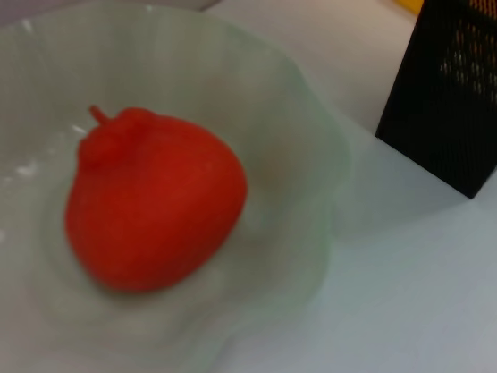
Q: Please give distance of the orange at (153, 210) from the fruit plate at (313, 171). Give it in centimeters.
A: around 9.0 cm
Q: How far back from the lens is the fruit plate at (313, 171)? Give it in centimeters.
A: around 28.4 cm
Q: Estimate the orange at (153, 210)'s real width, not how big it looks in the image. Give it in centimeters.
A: around 7.6 cm
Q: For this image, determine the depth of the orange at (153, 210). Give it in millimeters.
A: around 236 mm
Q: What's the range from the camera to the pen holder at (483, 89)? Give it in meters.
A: around 0.274 m
